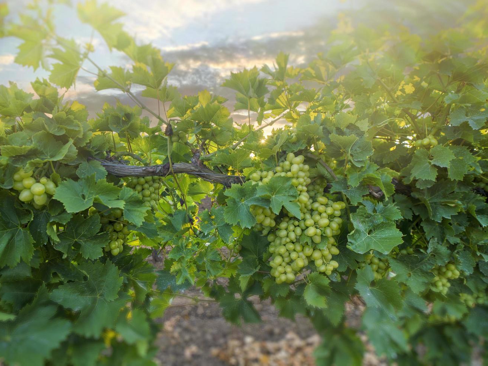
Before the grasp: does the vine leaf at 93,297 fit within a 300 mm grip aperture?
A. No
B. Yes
B. Yes
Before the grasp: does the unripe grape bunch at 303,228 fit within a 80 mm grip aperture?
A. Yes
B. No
B. No
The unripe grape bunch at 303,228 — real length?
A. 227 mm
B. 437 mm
A. 227 mm
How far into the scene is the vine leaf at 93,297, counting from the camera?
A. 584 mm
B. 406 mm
A. 584 mm
